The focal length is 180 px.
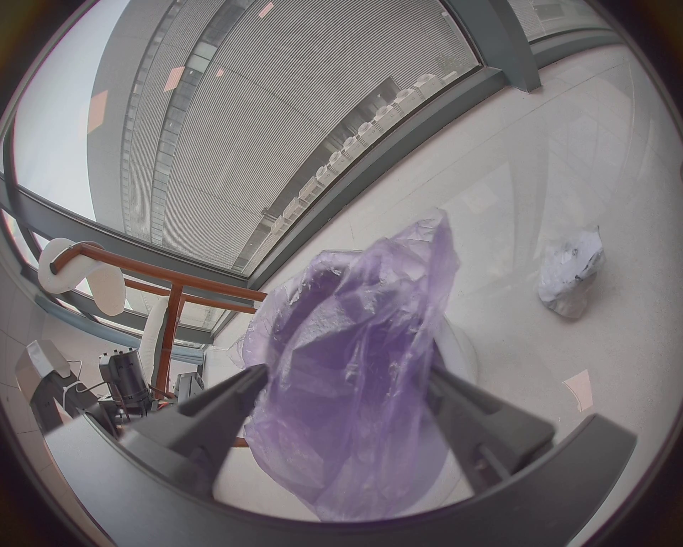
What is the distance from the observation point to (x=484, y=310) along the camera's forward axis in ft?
0.81

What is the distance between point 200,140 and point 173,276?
418 mm

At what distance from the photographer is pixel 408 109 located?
40.6 centimetres

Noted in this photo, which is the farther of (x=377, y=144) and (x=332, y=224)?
(x=332, y=224)

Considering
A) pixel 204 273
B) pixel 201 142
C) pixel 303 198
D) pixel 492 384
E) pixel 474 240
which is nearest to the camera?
pixel 492 384

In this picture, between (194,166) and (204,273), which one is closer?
(194,166)

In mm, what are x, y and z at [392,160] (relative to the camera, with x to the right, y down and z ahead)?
(151, -330, 473)

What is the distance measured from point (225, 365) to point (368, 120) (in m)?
1.75

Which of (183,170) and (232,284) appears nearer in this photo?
(183,170)

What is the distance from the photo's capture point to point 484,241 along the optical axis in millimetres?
270

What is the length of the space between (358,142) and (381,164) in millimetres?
111

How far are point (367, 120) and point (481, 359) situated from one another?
634 mm

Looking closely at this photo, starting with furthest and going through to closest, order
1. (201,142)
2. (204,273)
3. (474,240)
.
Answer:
(204,273) → (201,142) → (474,240)

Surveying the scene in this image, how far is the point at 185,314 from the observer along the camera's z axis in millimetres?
1503

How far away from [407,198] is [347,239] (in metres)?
0.21

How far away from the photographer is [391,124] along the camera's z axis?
1.472ft

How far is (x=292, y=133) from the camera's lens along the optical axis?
0.46 m

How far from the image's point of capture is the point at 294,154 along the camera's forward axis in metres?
0.51

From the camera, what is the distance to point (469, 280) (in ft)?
0.91

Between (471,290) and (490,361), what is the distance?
0.392ft

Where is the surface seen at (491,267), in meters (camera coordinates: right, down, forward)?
(0.249, -0.012, 0.253)

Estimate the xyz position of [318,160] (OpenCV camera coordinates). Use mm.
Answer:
(-71, -370, 542)

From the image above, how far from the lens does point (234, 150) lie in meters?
0.46
